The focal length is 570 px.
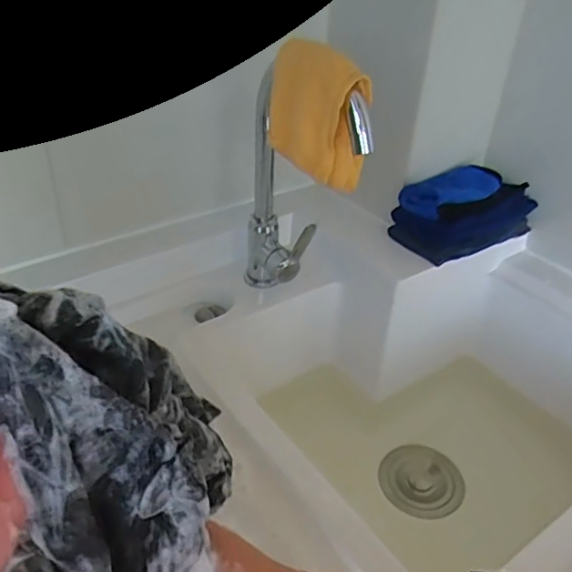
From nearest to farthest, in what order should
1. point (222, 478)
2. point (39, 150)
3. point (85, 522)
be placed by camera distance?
1. point (85, 522)
2. point (222, 478)
3. point (39, 150)

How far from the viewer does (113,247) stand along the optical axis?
29.83 inches

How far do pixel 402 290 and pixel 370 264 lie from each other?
0.658ft

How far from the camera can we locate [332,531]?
0.487 meters

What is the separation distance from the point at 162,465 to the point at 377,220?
1.991ft

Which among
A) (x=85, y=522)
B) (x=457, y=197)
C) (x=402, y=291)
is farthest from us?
(x=402, y=291)

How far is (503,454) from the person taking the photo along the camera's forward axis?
867 mm

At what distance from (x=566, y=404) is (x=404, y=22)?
1.914 feet

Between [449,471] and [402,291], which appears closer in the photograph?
[449,471]

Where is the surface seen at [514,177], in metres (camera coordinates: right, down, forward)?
(0.342, -0.163, 0.856)

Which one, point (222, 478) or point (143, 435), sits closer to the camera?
point (143, 435)

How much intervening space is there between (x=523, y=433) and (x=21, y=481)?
0.775 metres

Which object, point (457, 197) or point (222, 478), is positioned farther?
point (457, 197)

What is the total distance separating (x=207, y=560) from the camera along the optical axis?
305 mm

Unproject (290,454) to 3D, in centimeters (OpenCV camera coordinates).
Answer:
(0.4, 16.0, 54.6)

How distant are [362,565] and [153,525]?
0.251 meters

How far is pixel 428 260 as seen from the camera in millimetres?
751

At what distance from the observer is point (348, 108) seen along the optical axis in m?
0.529

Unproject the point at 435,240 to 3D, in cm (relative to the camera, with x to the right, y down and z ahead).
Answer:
(19.8, -6.1, 75.4)

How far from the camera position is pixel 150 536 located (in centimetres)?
28.0

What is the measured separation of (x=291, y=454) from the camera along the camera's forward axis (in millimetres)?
544

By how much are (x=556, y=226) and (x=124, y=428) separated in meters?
0.793

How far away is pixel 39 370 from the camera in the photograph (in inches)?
8.71
